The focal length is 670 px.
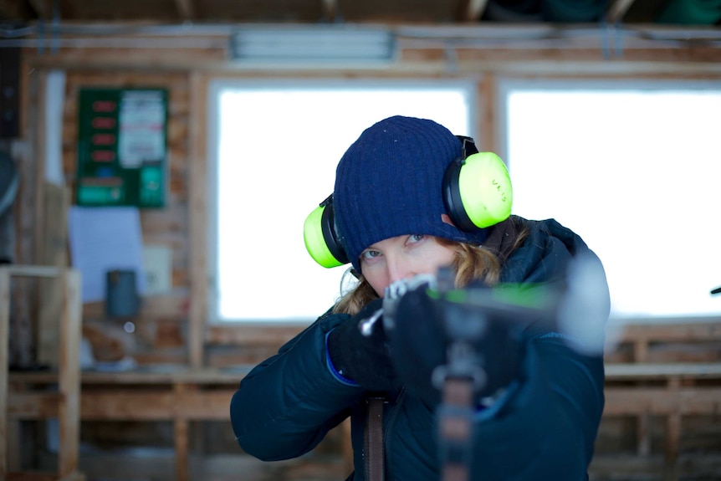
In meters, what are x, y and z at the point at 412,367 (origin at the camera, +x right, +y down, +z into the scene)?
(0.06, 0.15, 0.77)

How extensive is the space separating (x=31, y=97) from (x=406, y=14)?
276cm

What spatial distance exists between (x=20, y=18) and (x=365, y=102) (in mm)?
2466

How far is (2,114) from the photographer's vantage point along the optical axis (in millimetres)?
4645

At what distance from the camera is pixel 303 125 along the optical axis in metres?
4.82

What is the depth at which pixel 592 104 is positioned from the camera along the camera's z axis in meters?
4.87

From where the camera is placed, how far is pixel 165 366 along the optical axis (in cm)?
466

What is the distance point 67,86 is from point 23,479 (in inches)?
107

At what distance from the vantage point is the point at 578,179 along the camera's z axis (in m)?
4.83

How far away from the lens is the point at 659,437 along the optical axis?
487 centimetres

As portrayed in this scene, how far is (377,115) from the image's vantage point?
15.8 feet

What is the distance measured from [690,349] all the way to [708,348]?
0.48ft

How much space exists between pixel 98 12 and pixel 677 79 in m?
4.27

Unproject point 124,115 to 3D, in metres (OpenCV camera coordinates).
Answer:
(-1.68, -0.89, 4.75)

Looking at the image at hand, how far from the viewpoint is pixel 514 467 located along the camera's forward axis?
0.86m

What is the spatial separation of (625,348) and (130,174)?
3747 millimetres

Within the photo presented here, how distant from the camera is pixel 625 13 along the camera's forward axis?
5.04 m

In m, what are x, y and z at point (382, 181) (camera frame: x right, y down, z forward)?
(0.04, -0.11, 1.25)
